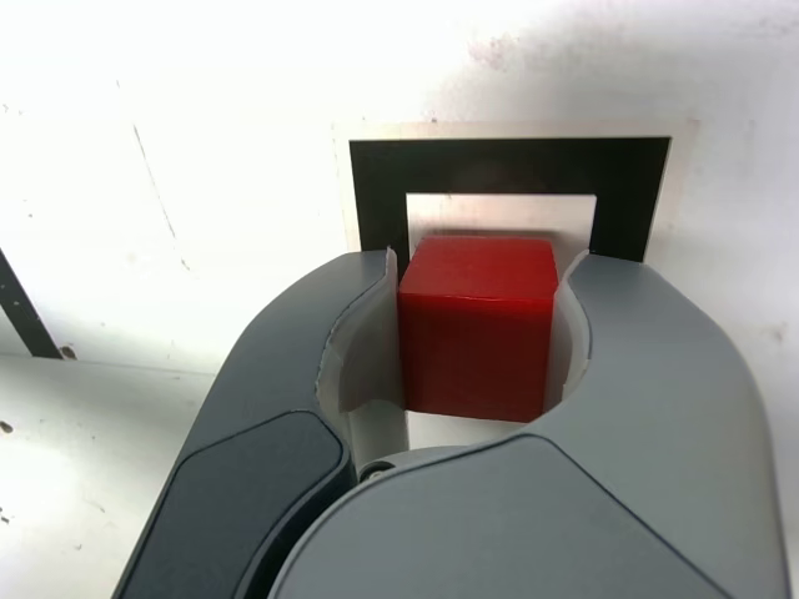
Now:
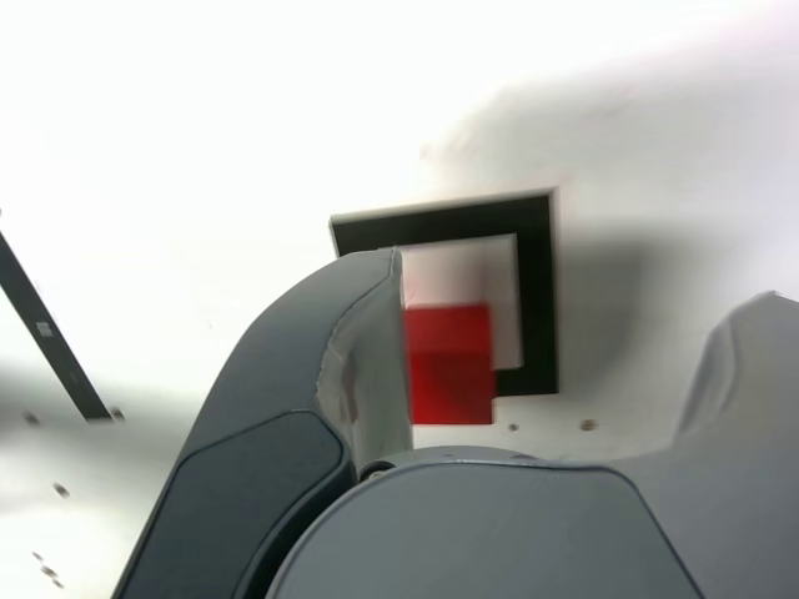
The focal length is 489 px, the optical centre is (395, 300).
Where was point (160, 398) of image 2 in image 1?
[116, 339]
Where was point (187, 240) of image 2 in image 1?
[153, 142]
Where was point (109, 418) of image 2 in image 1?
[59, 358]
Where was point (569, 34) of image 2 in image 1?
out of view
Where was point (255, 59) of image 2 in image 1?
out of view
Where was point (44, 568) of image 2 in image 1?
out of view
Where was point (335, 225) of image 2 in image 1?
[351, 142]
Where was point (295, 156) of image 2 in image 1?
[305, 35]
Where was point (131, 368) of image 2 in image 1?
[82, 299]
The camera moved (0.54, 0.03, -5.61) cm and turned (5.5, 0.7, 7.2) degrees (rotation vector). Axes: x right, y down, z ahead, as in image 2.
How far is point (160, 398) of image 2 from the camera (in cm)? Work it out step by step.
In image 1: (116, 339)
Lens distortion: small
With the camera's turn undone = (116, 339) rotated by (-5.5, -0.7, -7.2) degrees = (114, 423)
Shift in x = 114 - 160 = -46 px
Pixels from centre = 114 - 395 = -281 px
Depth = (focal length * move right - pixels from centre * move ahead) / shift = (489 * 0.54 - (-281) * (-5.61)) / (-46) = (264.06 - 1576.41) / (-46) = -1312.35 / (-46) = 28.5 cm
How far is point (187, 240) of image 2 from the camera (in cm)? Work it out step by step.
In image 1: (153, 142)
Lens distortion: small
With the camera's turn undone = (153, 142) rotated by (-5.5, -0.7, -7.2) degrees = (136, 223)
Shift in x = 136 - 187 = -51 px
Pixels from centre = 136 - 395 = -259 px
Depth = (focal length * move right - pixels from centre * move ahead) / shift = (489 * 0.54 - (-259) * (-5.61)) / (-51) = (264.06 - 1452.99) / (-51) = -1188.93 / (-51) = 23.3 cm
